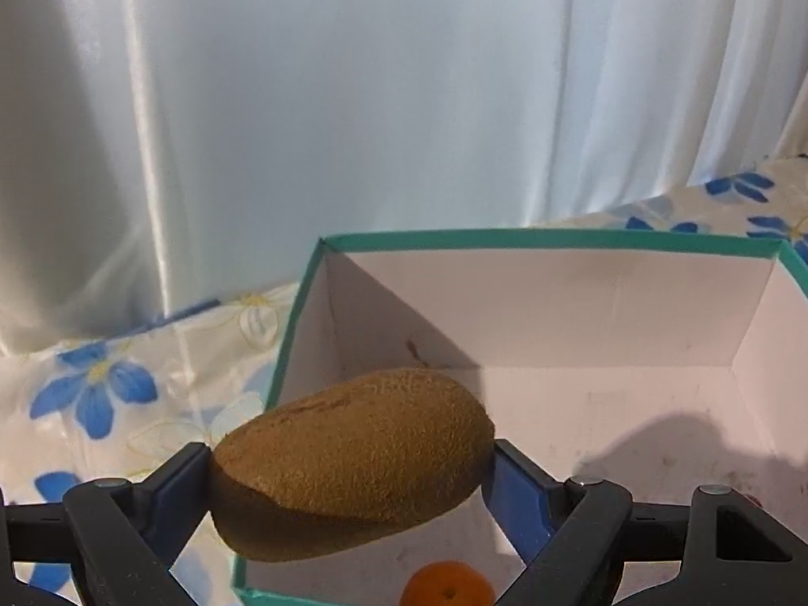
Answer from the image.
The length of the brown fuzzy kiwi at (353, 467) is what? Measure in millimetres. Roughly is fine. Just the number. 66
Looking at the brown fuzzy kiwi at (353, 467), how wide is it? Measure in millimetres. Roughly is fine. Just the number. 36
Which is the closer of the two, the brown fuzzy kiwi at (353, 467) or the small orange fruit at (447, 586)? brown fuzzy kiwi
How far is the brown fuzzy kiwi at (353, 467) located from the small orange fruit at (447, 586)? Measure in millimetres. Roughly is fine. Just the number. 160
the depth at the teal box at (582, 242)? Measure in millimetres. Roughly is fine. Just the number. 310
